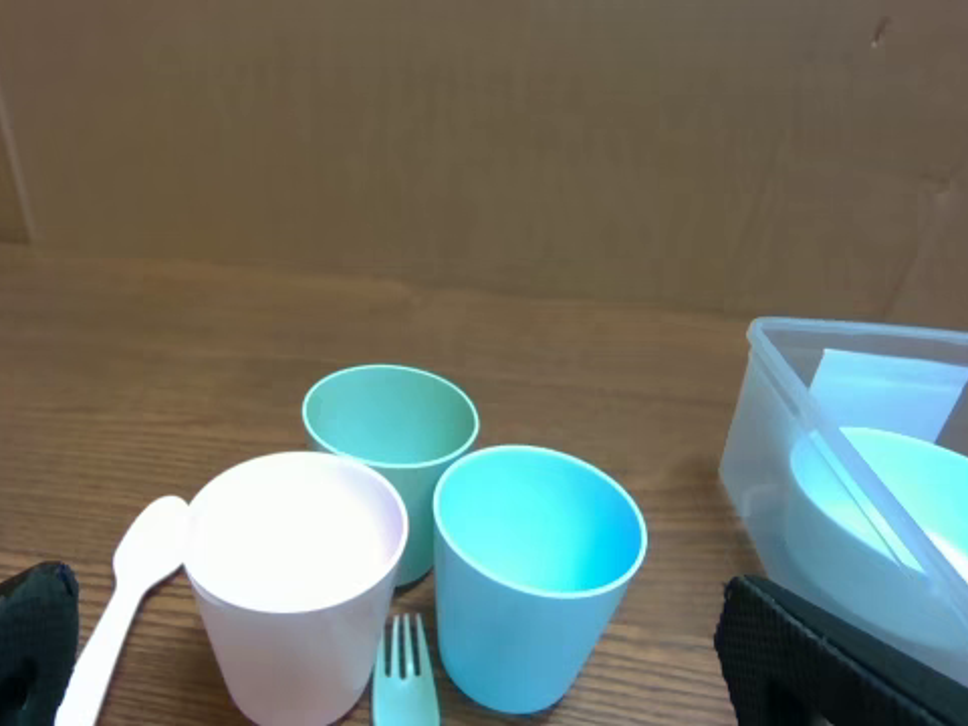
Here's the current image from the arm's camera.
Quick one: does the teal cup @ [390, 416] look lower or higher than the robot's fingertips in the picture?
higher
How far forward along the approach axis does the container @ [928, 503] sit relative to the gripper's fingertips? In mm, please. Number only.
201
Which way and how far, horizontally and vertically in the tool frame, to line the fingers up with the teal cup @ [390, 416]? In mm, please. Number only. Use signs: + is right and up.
(-6, -92)
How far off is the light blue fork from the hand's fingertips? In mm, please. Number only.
186
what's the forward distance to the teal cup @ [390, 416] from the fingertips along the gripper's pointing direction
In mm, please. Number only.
208
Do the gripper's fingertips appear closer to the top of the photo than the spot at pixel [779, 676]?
yes
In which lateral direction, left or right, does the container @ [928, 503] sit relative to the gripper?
right
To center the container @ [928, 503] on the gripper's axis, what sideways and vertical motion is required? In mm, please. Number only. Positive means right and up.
(273, -141)
